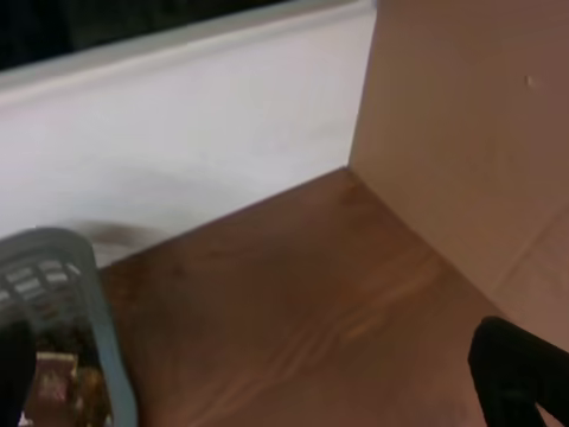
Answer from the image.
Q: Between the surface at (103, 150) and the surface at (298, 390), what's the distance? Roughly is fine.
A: ~48 centimeters.
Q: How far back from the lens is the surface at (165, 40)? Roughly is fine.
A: ~55 centimeters.
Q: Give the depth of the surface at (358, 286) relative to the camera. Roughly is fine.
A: ~72 centimeters.
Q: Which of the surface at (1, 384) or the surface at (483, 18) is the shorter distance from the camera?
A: The surface at (1, 384).
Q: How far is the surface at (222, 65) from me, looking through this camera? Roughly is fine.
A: ~60 centimeters.
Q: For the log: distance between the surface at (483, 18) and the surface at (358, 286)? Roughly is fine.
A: ~46 centimeters.
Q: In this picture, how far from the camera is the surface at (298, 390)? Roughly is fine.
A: ~59 centimeters.
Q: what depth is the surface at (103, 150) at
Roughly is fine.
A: ~59 centimeters.
